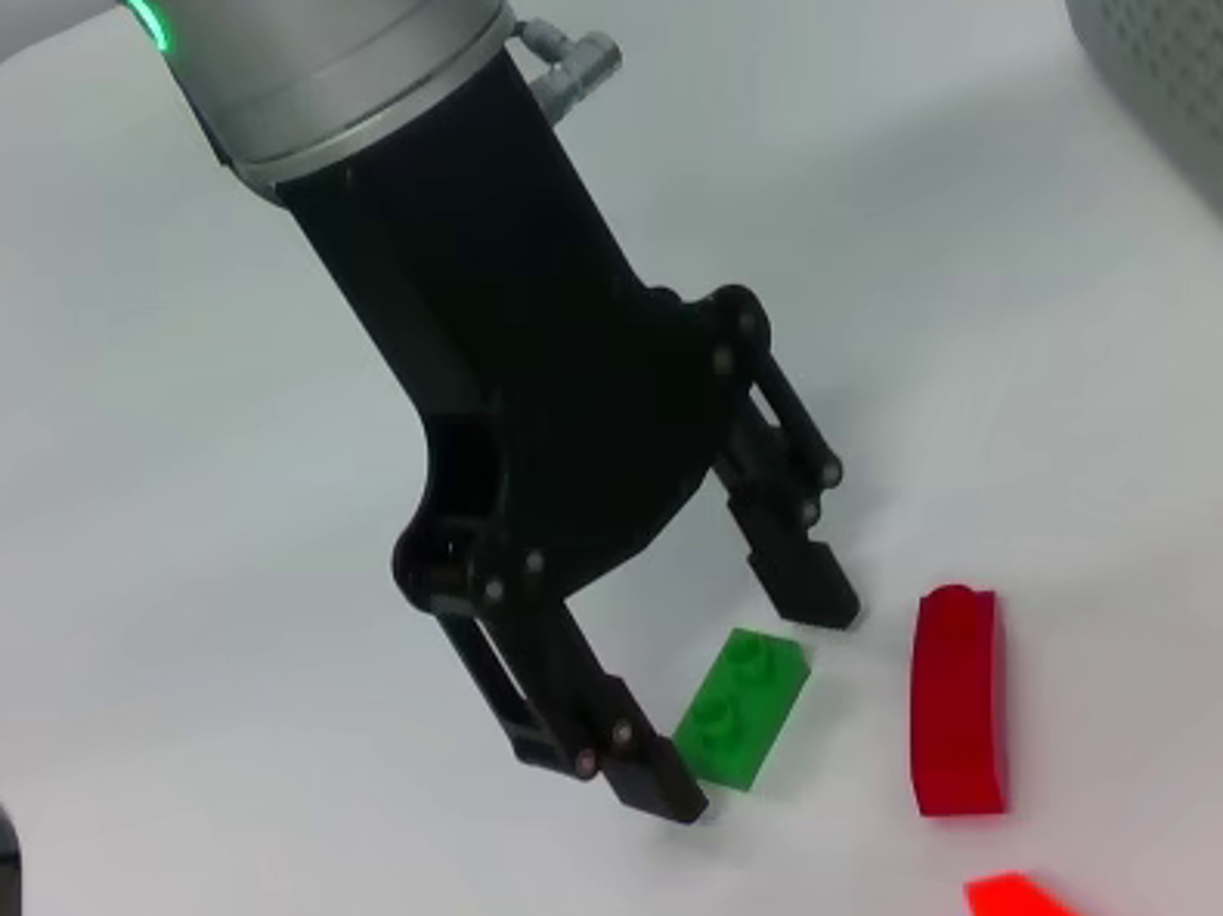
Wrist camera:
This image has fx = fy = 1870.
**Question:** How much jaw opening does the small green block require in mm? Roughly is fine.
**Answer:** Roughly 17 mm.

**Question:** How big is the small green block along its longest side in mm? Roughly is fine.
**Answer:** Around 34 mm long.

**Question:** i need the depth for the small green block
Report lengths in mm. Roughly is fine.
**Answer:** About 380 mm from the camera.

